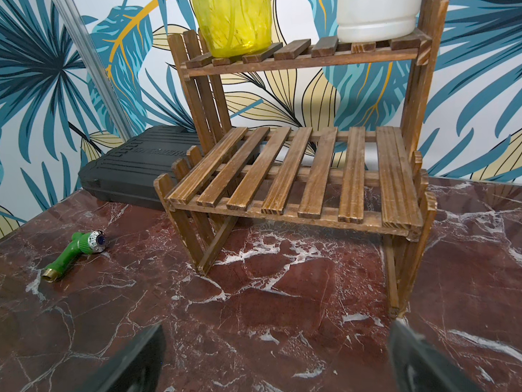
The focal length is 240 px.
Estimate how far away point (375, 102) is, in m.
0.52
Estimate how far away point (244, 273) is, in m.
0.39
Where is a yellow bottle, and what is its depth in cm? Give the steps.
Pixel: (231, 12)
Opposite edges: (198, 23), (271, 23)
Apparent size = 271 - 198 = 73 px
Physical size ≈ 8.6 cm
Distance = focal length * physical size / apparent size = 240 * 8.6 / 73 = 28.3 cm
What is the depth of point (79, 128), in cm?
71.6
